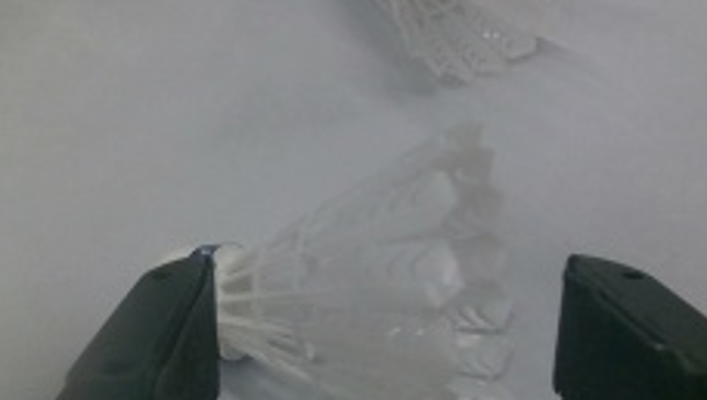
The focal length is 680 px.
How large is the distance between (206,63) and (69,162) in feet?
0.195

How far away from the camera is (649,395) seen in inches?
2.99

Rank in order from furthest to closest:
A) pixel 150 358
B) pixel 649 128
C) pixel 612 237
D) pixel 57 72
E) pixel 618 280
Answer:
pixel 57 72, pixel 649 128, pixel 612 237, pixel 618 280, pixel 150 358

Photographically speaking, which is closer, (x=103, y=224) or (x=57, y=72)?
(x=103, y=224)

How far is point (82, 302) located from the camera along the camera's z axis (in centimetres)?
16.7

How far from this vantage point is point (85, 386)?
0.218 feet

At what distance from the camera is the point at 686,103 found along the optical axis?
208 mm

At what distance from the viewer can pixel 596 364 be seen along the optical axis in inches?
3.45

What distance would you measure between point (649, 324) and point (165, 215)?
13.9 cm

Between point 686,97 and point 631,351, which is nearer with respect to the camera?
point 631,351

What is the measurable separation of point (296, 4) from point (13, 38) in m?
0.106

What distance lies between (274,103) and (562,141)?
0.291ft

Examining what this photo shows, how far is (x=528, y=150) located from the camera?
19.8 centimetres

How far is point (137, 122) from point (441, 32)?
10.5 centimetres

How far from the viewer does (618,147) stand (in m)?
0.196

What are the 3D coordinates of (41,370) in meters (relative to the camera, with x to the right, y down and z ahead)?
(-0.074, 0.040, 0.153)

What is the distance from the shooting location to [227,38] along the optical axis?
24.5cm

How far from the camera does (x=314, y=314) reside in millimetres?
114

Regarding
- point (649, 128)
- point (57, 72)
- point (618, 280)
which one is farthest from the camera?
point (57, 72)

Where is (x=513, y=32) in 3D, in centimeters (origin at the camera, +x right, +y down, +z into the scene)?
(5.3, -5.6, 23.4)

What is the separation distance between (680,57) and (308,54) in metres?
0.121

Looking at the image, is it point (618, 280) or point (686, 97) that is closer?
point (618, 280)

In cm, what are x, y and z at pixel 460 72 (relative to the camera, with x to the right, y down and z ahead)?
(3.4, -4.1, 22.4)
